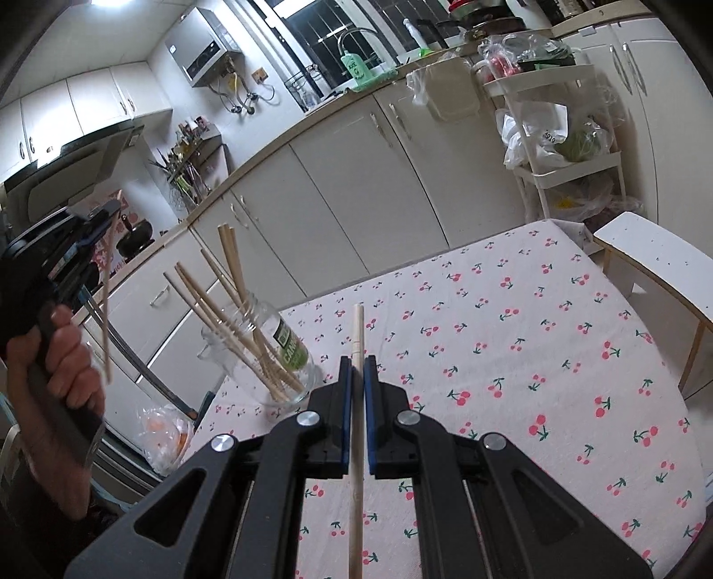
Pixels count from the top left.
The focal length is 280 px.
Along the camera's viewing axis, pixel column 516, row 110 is 20in out.
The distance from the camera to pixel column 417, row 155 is 33in.
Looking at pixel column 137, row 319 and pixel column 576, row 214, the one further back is pixel column 137, row 319.
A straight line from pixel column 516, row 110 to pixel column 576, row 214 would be 15in long.
